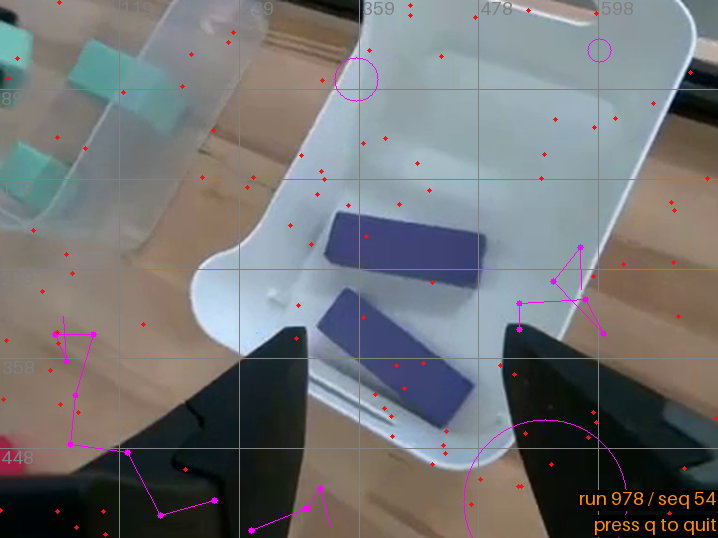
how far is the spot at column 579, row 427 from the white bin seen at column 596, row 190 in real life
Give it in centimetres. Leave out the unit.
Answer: 23.4
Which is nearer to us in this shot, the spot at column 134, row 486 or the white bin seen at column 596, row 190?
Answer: spot at column 134, row 486
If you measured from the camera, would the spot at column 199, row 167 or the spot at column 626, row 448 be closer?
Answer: spot at column 626, row 448
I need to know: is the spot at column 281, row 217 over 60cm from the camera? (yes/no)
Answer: no
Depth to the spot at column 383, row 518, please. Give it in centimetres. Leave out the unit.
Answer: 28.0
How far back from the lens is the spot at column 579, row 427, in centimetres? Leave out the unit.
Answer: 7.8
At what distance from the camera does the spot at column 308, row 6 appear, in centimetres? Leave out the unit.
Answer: 35.9
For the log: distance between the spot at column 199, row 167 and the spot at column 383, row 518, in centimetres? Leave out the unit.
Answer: 21.6
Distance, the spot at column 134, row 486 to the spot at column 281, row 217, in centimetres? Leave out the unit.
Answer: 24.0
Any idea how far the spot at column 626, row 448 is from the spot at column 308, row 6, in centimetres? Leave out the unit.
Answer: 34.9
